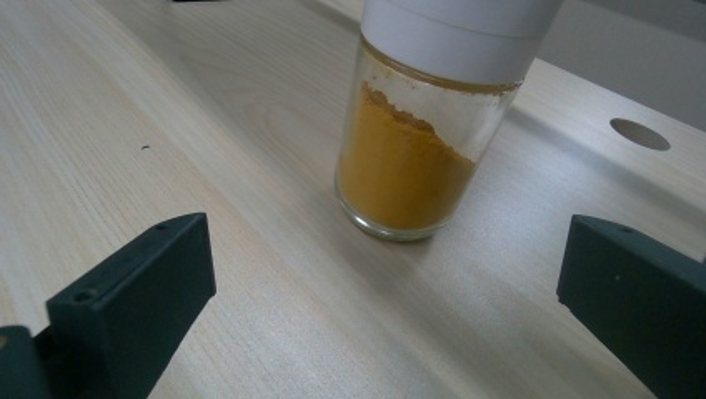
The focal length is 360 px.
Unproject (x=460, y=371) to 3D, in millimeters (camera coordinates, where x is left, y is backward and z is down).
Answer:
(-33, -110, 53)

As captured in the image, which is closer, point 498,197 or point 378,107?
point 378,107

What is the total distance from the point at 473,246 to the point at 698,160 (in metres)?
0.208

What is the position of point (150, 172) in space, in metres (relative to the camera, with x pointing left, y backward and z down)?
(0.083, -0.148, -0.011)

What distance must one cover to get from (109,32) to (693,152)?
399 mm

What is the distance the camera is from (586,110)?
0.892 ft

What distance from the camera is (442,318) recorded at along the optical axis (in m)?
0.123

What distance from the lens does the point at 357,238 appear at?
0.142 metres

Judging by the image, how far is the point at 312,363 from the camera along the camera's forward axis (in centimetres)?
10.5

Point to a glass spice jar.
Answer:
(417,162)

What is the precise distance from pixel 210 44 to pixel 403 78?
0.188 metres

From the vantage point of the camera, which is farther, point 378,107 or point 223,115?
point 223,115

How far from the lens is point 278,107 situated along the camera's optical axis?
0.199 meters

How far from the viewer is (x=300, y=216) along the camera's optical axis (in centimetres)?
14.5

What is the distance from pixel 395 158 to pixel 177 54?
177mm

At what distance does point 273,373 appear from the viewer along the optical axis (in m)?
0.101

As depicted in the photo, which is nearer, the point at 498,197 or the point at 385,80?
the point at 385,80

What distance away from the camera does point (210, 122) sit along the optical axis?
0.588ft
